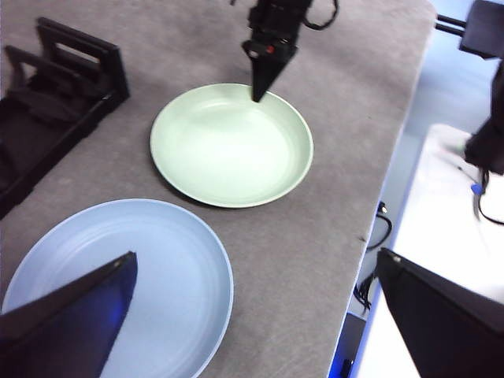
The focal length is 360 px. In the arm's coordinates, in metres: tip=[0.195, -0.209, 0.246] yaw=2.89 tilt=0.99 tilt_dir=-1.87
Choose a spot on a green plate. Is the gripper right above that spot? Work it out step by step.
Green plate: pixel (231, 151)
Going straight down, the gripper lands at: (242, 374)
Offset right in the image ≈ -0.019 m
Offset up in the image ≈ 0.258 m
Image right, in the arm's axes = (cos(yaw), sin(yaw)) = (cos(2.89), sin(2.89)) = (-0.969, 0.249)
Image up, in the arm's axes = (-sin(yaw), cos(yaw)) = (-0.249, -0.969)
Move = offset right × image right + offset up × image up = -0.019 × (-0.969, 0.249) + 0.258 × (-0.249, -0.969) = (-0.046, -0.255) m
Target = tip + move = (0.195, -0.209) + (-0.046, -0.255) = (0.149, -0.464) m
Distance to move = √((-0.046)² + (-0.255)²) = 0.259 m
Lined up (within 0.02 m)? 0.259 ≥ 0.02, so no
